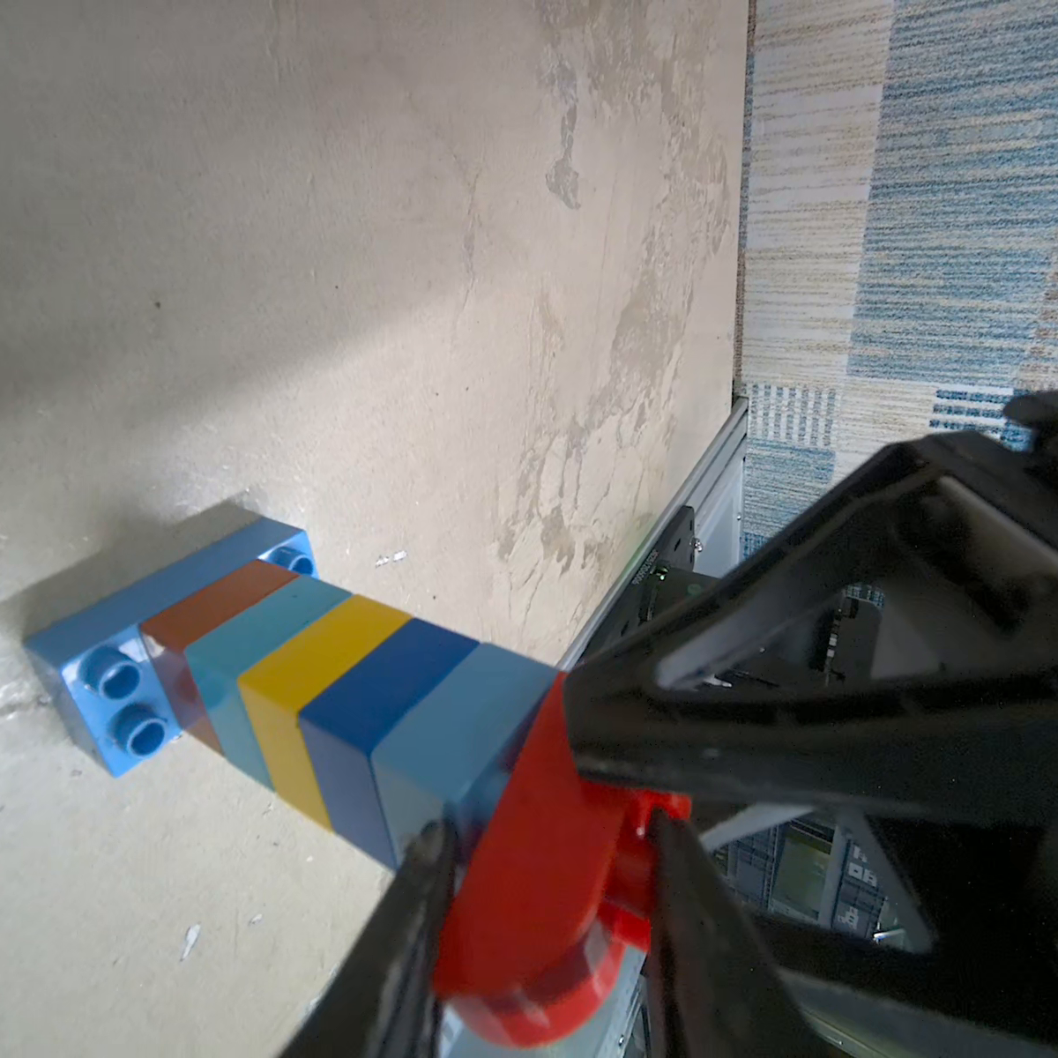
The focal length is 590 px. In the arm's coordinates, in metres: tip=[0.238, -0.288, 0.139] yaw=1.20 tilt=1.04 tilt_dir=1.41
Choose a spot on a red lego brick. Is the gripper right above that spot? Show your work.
Red lego brick: at (528, 917)
Going straight down, the gripper lands at: (560, 848)
Gap right in the image ≈ -0.014 m
Gap up in the image ≈ 0.002 m
Image right, in the arm's axes = (cos(yaw), sin(yaw)) = (cos(1.20), sin(1.20)) = (0.362, 0.932)
Image up, in the arm's axes = (-sin(yaw), cos(yaw)) = (-0.932, 0.362)
Move = gap right × image right + gap up × image up = -0.014 × (0.362, 0.932) + 0.002 × (-0.932, 0.362) = (-0.007, -0.012) m
Target = tip + move = (0.238, -0.288) + (-0.007, -0.012) = (0.231, -0.300) m
Distance to move = √((-0.007)² + (-0.012)²) = 0.014 m
Lined up (within 0.02 m)? 0.014 < 0.02, so yes
